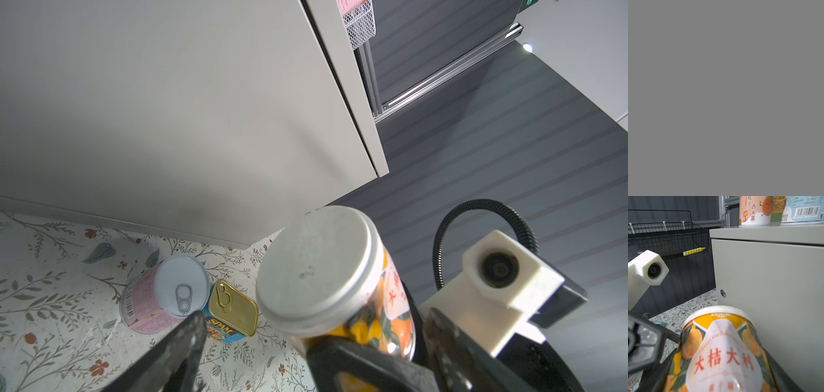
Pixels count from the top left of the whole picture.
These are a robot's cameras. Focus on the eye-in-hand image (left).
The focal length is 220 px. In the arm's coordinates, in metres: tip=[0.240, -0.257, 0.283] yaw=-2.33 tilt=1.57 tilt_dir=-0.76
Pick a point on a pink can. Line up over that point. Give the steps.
Pink can: at (159, 295)
Where the gripper would land: (312, 323)
Gap right in the image: about 0.009 m, ignoring height (the point only appears left of the landing spot because of the viewpoint)
Gap up in the image: about 0.113 m
Image right, in the arm's axes = (cos(yaw), sin(yaw)) = (cos(-2.33), sin(-2.33)) = (-0.688, -0.725)
Image up, in the arm's axes = (-sin(yaw), cos(yaw)) = (0.725, -0.688)
Move = gap right * image right + gap up * image up = 0.009 * (-0.688, -0.725) + 0.113 * (0.725, -0.688) = (0.076, -0.084) m
Target = tip + move = (0.240, -0.257) + (0.076, -0.084) = (0.316, -0.341) m
Distance to move = sqrt(0.076^2 + (-0.084)^2) = 0.113 m
Lined up before the move (within 0.02 m)? 0.113 >= 0.02, so no
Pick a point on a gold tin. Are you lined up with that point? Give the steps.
Gold tin: at (232, 306)
Where the gripper would land: (312, 323)
Gap right in the image: about 0.114 m, ignoring height (the point only appears left of the landing spot because of the viewpoint)
Gap up in the image: about 0.175 m
Image right, in the arm's axes = (cos(yaw), sin(yaw)) = (cos(-2.33), sin(-2.33)) = (-0.688, -0.725)
Image up, in the arm's axes = (-sin(yaw), cos(yaw)) = (0.725, -0.688)
Move = gap right * image right + gap up * image up = 0.114 * (-0.688, -0.725) + 0.175 * (0.725, -0.688) = (0.048, -0.203) m
Target = tip + move = (0.240, -0.257) + (0.048, -0.203) = (0.288, -0.460) m
Distance to move = sqrt(0.048^2 + (-0.203)^2) = 0.209 m
Lined up (within 0.02 m)? 0.209 >= 0.02, so no
